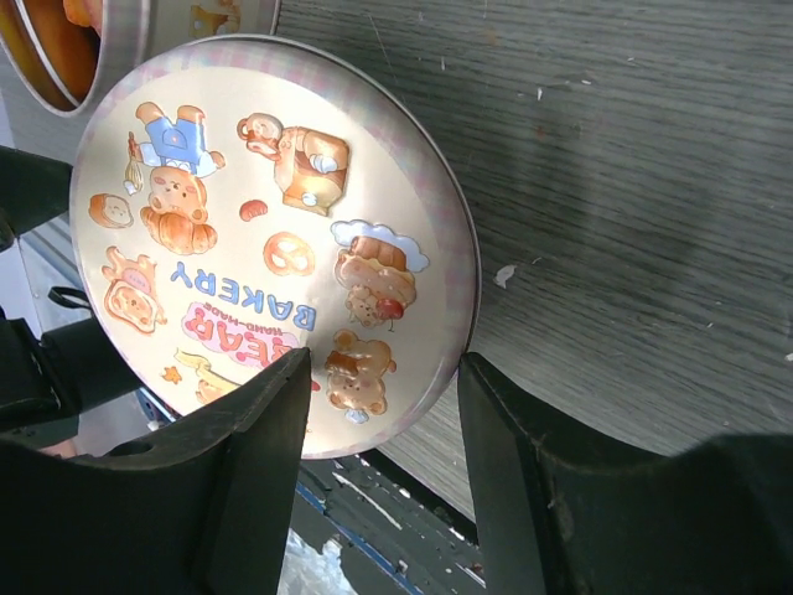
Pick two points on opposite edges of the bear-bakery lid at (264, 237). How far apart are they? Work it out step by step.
Physical size ≈ 12.7 cm
Endpoints: (75, 171), (475, 311)
Size in pixels = √((475 − 75)² + (311 − 171)²) = 424 px
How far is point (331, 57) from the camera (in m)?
0.121
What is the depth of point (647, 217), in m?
0.131
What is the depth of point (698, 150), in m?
0.119
